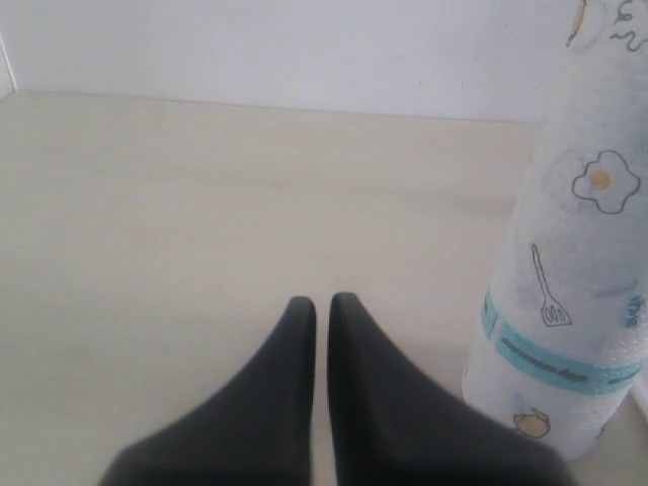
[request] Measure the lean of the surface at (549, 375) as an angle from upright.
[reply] ~1 deg.
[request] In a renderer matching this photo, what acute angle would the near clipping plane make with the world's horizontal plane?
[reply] ~53 deg.
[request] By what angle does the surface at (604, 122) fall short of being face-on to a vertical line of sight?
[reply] ~88 deg.
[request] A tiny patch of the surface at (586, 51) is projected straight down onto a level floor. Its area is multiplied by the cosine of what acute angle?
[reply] ~89 deg.
